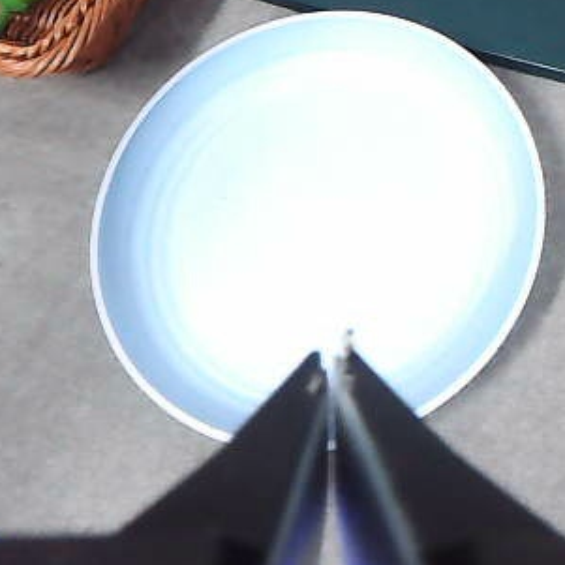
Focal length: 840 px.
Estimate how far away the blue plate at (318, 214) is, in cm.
36.1
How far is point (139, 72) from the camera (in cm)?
43.6
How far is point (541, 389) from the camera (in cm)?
33.4
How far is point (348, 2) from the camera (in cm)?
41.8
